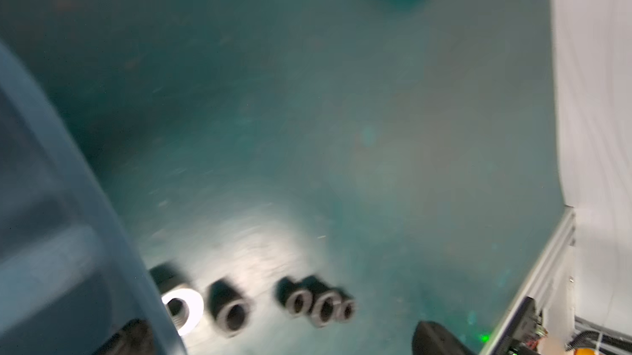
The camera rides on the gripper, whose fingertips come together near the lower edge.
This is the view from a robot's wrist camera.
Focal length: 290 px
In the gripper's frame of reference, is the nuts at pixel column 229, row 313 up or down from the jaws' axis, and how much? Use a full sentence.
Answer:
The up/down move of the end effector in its own frame that lines it up with the nuts at pixel column 229, row 313 is 5.0 cm down.
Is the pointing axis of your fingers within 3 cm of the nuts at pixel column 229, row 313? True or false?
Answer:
False.
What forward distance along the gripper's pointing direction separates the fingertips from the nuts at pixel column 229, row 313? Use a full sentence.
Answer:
The nuts at pixel column 229, row 313 lies ahead of the gripper tips, along the gripper axis, by 5.0 cm.
